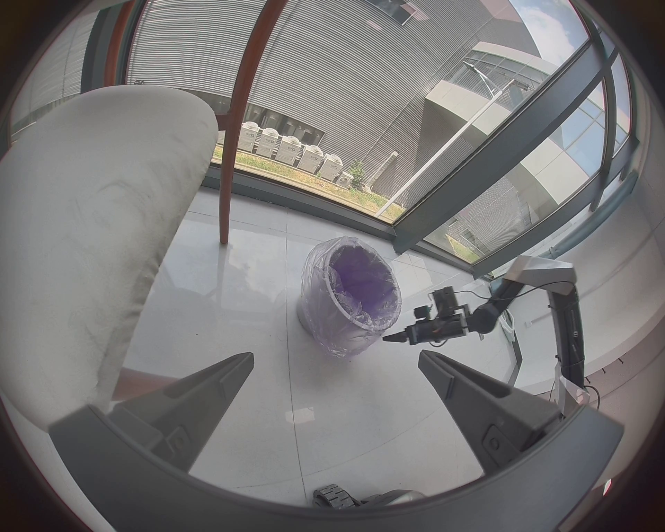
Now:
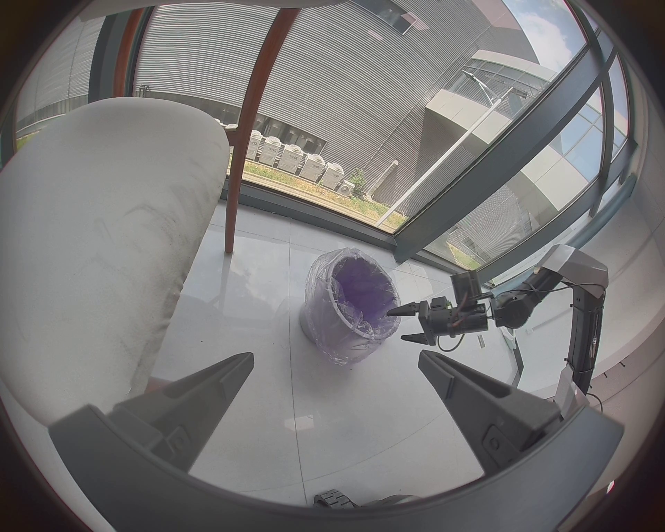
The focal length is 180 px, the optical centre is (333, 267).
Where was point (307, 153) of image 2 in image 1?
[305, 145]
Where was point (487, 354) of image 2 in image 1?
[486, 347]
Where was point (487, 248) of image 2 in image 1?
[486, 240]
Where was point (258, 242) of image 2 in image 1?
[256, 234]
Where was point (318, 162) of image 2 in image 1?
[317, 154]
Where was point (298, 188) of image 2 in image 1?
[295, 180]
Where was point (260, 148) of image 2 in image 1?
[257, 140]
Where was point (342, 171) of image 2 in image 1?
[340, 162]
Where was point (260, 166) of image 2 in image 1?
[258, 158]
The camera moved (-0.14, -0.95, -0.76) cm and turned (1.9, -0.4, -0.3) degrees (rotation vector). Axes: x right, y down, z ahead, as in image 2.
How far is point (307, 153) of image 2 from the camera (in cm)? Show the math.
In image 1: (305, 145)
Lens distortion: too large to triangulate
Depth by eye ≈ 60.5 cm
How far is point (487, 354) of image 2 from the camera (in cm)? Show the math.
In image 1: (486, 347)
Lens distortion: too large to triangulate
Depth by eye ≈ 113.7 cm
